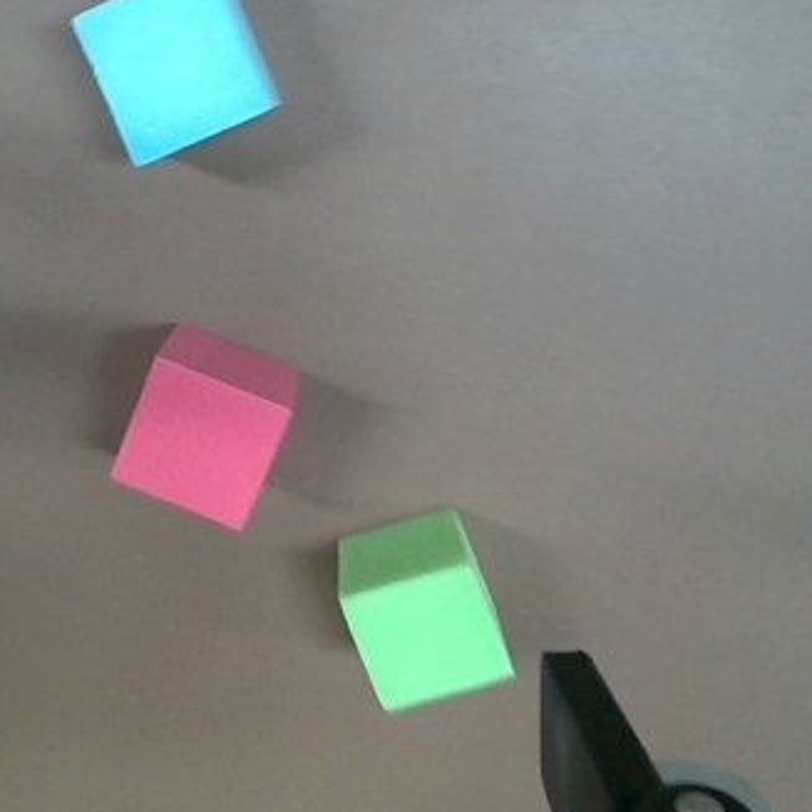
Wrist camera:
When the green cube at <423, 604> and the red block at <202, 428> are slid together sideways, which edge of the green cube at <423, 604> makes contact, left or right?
Left
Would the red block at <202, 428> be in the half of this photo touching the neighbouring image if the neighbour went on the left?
Yes
